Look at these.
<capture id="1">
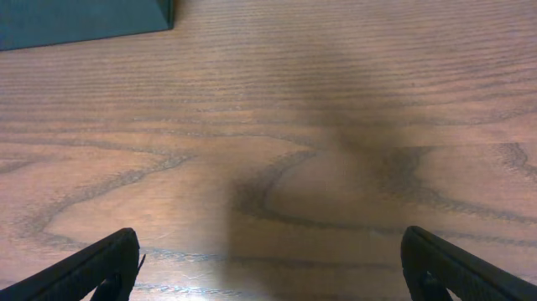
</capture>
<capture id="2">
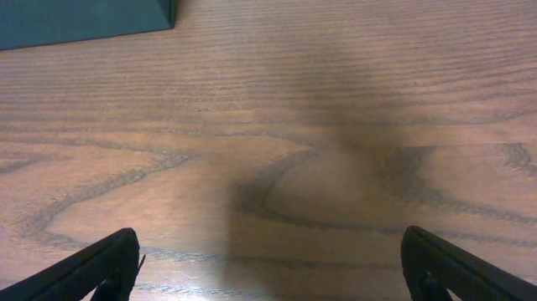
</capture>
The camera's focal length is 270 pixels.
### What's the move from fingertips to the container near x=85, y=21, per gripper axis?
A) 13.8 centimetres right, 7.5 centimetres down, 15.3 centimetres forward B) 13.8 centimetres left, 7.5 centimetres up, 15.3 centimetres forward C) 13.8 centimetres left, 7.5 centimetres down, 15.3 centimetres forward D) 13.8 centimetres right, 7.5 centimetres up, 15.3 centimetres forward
B

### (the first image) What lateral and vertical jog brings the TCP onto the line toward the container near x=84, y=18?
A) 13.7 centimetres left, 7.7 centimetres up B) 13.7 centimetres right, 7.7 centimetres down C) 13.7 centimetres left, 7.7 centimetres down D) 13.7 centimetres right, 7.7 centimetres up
A

